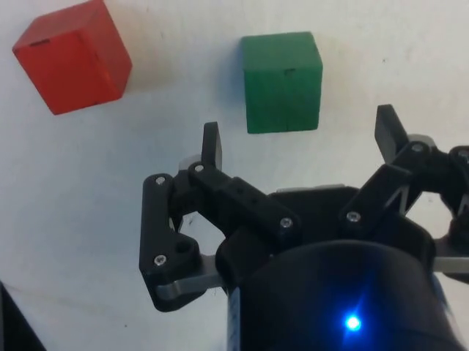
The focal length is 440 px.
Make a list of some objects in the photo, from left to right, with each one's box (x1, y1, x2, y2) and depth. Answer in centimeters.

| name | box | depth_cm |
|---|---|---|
| red cube | [13, 0, 132, 115] | 26.7 |
| green cube | [242, 32, 323, 133] | 27.6 |

